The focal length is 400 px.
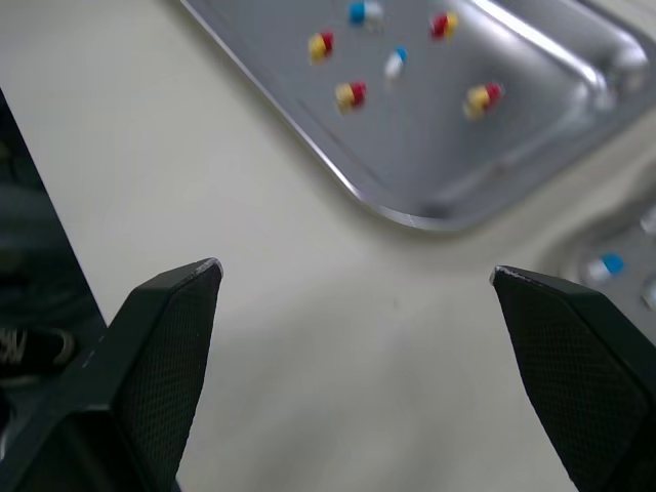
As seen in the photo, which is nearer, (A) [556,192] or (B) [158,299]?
(B) [158,299]

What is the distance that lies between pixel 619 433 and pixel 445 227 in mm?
102

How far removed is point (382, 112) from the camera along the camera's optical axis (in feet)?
0.726

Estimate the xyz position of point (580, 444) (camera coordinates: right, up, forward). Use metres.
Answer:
(0.044, -0.034, 0.069)

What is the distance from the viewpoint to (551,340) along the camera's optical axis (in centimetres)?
7.7

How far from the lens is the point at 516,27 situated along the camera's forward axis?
26.0 centimetres

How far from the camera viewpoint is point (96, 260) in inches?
6.94

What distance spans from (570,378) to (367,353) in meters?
0.091

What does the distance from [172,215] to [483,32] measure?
0.226 metres

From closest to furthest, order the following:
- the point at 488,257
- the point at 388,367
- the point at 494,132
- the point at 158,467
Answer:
the point at 158,467, the point at 388,367, the point at 488,257, the point at 494,132

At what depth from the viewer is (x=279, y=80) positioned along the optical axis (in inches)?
9.11

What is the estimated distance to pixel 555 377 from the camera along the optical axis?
0.076m

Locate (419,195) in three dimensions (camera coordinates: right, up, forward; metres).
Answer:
(0.044, 0.026, 0.193)

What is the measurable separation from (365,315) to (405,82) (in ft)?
0.478

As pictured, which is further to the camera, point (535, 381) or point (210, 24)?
point (210, 24)

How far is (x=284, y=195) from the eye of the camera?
19.4cm

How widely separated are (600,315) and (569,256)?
12.2 cm

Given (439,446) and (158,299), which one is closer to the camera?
(158,299)

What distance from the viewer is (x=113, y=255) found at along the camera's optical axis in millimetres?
178

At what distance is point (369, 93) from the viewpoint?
22.8 centimetres

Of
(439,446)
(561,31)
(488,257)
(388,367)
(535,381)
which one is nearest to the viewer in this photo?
(535,381)

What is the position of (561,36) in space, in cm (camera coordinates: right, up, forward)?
(14.5, 13.3, 24.5)

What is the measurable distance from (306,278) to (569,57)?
21.7cm
